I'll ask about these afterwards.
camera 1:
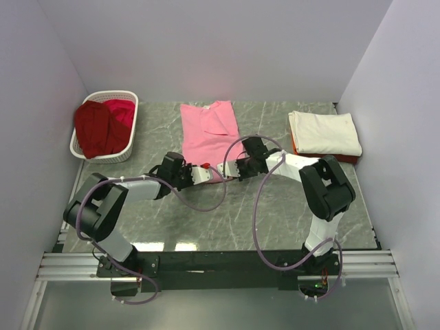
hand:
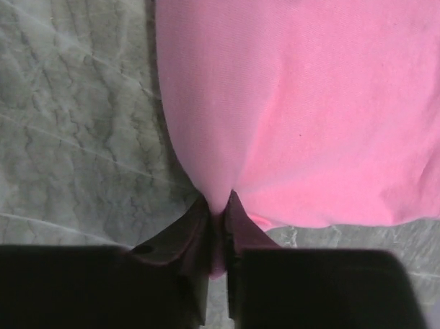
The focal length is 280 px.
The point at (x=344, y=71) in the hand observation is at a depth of 0.146 metres.
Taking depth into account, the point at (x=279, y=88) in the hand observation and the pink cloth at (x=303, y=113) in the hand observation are 0.021 metres apart.
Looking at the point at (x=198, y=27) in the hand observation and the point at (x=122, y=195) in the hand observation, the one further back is the point at (x=122, y=195) in the hand observation.
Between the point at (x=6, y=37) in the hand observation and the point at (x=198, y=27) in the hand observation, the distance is 0.064 metres.
